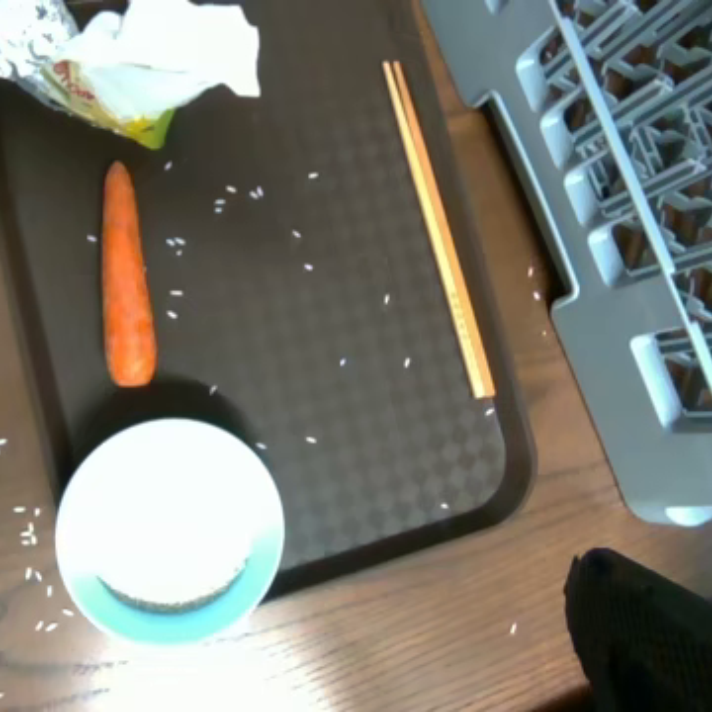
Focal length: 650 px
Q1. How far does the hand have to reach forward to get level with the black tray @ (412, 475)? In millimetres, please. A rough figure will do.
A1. 270

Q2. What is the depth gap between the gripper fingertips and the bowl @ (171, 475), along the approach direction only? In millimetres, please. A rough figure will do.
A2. 225

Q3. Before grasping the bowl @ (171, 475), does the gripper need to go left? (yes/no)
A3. yes

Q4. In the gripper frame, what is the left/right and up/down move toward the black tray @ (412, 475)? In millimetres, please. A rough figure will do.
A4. right: 95, down: 180

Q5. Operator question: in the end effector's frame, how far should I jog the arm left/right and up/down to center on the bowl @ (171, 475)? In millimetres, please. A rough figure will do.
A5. left: 53, down: 147

